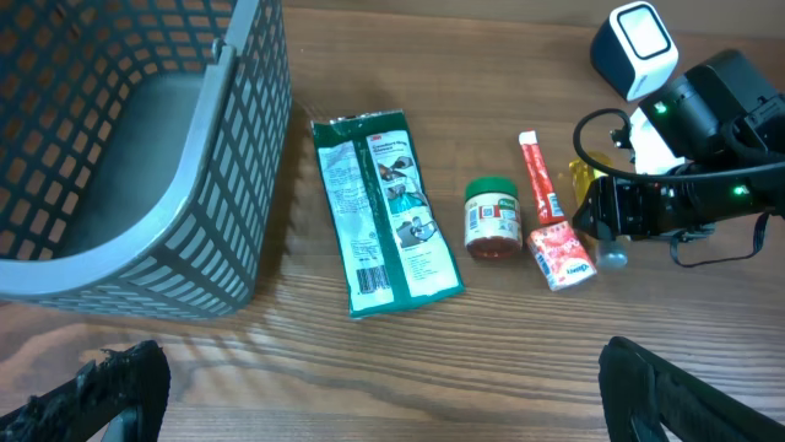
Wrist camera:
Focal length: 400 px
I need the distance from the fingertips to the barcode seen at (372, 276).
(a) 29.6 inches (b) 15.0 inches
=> (b) 15.0 inches
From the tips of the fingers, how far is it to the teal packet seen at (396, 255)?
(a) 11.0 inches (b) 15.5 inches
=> (b) 15.5 inches
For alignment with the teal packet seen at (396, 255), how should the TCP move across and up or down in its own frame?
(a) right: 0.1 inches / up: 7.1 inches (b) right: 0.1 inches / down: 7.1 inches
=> (b) right: 0.1 inches / down: 7.1 inches
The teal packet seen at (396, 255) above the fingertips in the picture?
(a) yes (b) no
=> (a) yes
